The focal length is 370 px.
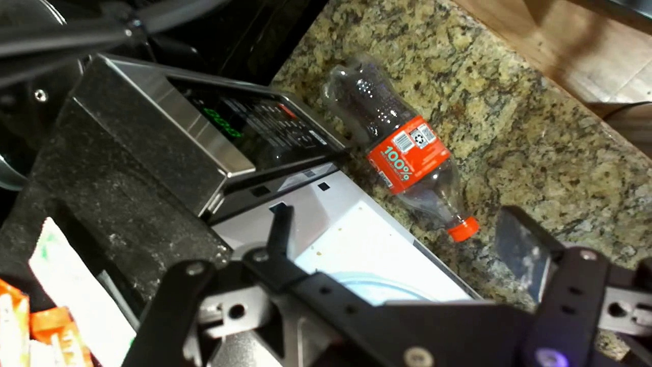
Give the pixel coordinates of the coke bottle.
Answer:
(410, 153)

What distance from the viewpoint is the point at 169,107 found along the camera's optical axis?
7.41 inches

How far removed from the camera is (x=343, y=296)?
9.0cm

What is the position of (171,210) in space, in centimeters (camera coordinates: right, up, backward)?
(-7.8, -1.3, -18.7)

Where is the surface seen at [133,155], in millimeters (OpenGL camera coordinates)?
(-98, 14, -188)

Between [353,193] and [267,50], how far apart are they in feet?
0.63

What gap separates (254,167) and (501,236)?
125 mm

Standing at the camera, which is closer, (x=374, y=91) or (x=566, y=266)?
(x=566, y=266)

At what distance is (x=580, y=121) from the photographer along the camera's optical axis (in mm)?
378

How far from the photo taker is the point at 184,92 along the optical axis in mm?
225

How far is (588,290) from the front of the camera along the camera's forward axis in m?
0.09

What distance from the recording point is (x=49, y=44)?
0.35 m

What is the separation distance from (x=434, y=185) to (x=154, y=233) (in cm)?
26.3

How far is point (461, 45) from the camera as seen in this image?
0.40m

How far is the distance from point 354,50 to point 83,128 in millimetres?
311

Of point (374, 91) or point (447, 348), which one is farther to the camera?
point (374, 91)

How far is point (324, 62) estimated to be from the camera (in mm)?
444

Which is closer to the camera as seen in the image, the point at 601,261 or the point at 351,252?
the point at 601,261
